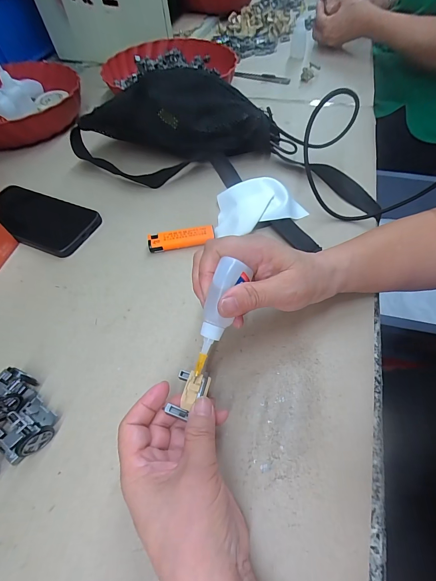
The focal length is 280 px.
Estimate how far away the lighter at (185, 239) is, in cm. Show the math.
Endpoints: (147, 244), (214, 234)
Real size ≈ 8.2 cm
Apparent size = √((214 − 147)² + (244 − 234)²) = 68 px
Depth = focal length × real size ÷ apparent size = 280 × 8.2 ÷ 68 = 33.8 cm
